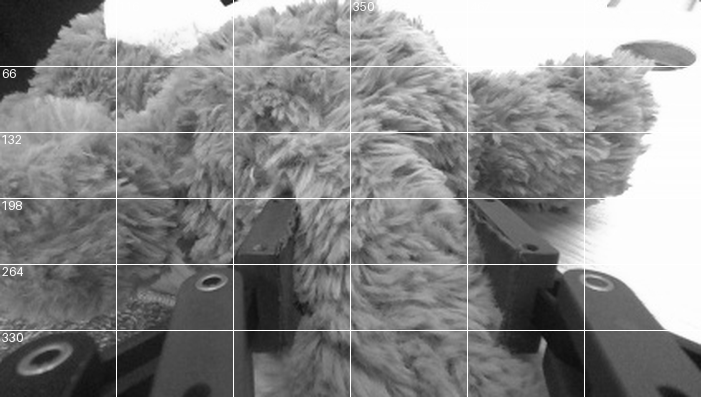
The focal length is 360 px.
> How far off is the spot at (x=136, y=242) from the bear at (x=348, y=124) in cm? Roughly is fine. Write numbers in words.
Seven centimetres
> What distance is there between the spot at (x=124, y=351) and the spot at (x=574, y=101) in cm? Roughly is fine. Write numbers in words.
Seventeen centimetres
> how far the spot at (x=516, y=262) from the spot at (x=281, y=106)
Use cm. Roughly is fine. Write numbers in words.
Seven centimetres
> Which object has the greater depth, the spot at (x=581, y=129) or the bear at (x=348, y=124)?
The spot at (x=581, y=129)
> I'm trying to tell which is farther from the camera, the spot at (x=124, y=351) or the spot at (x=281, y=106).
The spot at (x=281, y=106)
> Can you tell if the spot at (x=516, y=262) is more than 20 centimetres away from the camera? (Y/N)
N
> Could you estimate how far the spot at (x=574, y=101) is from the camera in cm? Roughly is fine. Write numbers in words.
Fifteen centimetres
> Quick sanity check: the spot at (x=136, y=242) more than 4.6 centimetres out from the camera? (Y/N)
Y
